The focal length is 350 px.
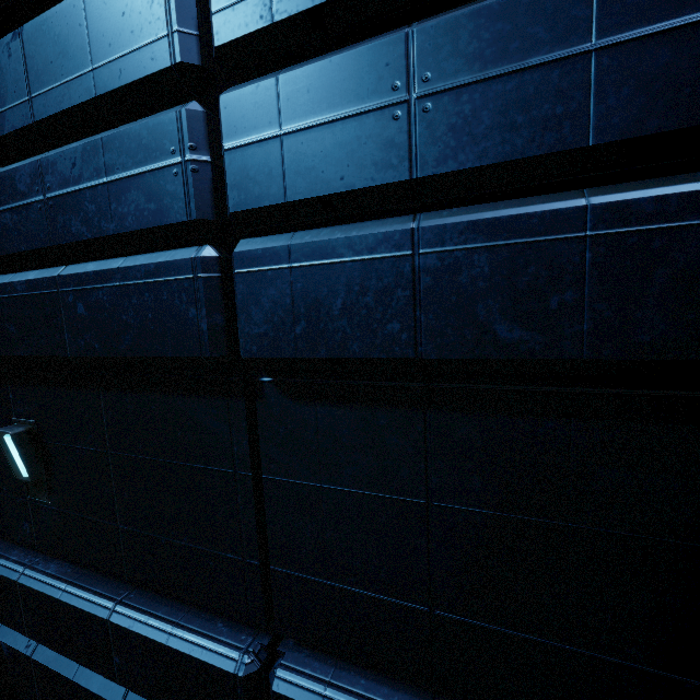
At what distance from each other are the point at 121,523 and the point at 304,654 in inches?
81.5

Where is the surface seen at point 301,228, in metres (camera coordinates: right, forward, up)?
(-0.32, 2.27, 0.79)

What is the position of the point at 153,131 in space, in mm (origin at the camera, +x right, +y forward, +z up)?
(-1315, 2344, 1461)

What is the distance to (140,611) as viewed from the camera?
10.7 feet

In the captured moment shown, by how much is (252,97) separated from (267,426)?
2100mm

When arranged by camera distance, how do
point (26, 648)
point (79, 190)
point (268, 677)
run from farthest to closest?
point (26, 648) → point (268, 677) → point (79, 190)

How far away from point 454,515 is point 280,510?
1.28 metres

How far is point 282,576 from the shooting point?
271cm

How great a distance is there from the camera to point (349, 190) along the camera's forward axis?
6.25ft

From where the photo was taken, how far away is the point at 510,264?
65.3 inches

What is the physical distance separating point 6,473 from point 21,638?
1.98 metres

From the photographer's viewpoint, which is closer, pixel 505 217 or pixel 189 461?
pixel 505 217

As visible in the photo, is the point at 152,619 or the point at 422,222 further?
the point at 152,619

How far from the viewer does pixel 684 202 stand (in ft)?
4.60

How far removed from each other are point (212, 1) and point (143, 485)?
3620 millimetres

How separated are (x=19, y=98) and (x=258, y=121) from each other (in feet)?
7.70

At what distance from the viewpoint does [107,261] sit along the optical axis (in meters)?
2.76

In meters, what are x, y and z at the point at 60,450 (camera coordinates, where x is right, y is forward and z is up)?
(-2.97, 3.59, -1.03)

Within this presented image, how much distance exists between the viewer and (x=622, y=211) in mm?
1477

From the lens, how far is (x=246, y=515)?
2.77 metres

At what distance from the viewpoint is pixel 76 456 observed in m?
3.51

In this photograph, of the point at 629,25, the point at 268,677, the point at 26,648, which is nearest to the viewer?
the point at 629,25

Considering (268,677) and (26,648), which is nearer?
(268,677)
